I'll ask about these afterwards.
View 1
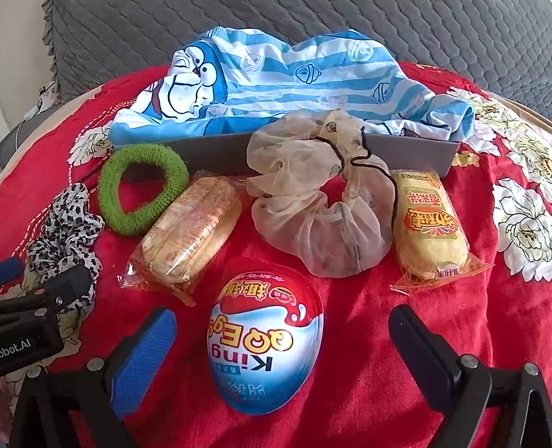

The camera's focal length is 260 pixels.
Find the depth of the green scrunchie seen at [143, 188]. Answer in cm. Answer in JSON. {"estimate_cm": 19.9}
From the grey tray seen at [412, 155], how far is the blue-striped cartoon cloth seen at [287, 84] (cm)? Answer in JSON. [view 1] {"estimate_cm": 22.3}
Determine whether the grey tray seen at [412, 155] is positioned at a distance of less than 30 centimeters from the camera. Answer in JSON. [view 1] {"estimate": true}
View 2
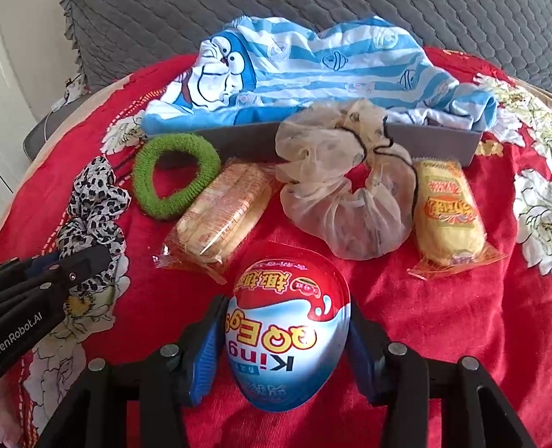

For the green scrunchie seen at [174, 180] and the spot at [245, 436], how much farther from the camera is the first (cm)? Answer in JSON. {"estimate_cm": 12.6}
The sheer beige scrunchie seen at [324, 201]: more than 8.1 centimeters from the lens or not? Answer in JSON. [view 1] {"estimate": true}
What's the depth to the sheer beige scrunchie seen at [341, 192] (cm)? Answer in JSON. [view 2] {"estimate_cm": 14.1}
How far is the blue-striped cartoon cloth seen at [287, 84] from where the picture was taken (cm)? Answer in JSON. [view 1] {"estimate_cm": 32.1}
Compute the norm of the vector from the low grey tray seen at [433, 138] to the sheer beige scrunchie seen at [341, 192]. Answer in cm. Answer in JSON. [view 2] {"estimate_cm": 9.9}
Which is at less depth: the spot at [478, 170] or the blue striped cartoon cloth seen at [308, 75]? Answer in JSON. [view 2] {"estimate": "spot at [478, 170]"}
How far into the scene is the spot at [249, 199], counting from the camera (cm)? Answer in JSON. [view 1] {"estimate_cm": 17.0}
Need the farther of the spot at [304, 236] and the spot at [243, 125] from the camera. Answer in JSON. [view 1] {"estimate": "spot at [243, 125]"}
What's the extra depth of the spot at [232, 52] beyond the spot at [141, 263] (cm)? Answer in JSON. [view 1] {"estimate_cm": 15.9}
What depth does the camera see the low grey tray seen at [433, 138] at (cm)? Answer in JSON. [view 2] {"estimate_cm": 16.3}
